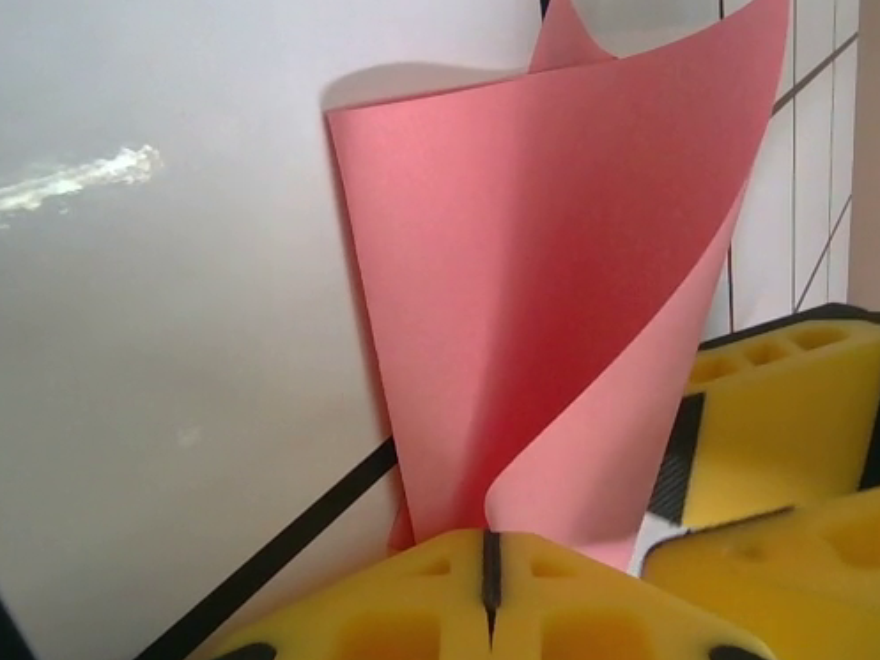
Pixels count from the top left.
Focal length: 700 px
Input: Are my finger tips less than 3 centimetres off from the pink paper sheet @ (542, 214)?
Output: no
